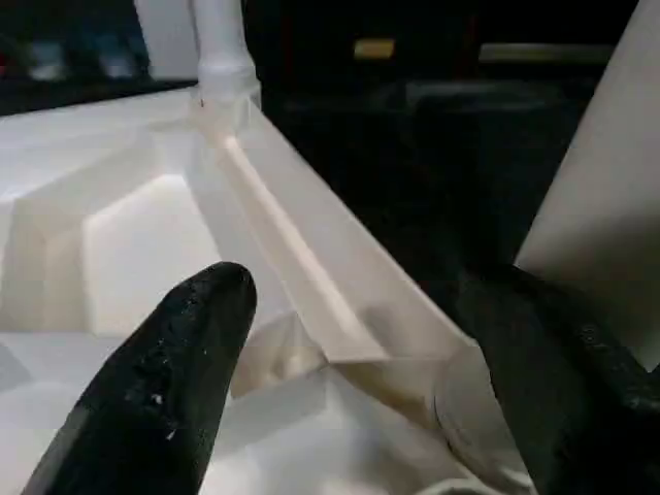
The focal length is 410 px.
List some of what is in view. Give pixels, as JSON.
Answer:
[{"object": "leg", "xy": [603, 206]}]

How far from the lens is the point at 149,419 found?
0.06 metres

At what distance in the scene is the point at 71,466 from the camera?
1.93 inches

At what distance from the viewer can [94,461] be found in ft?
0.16
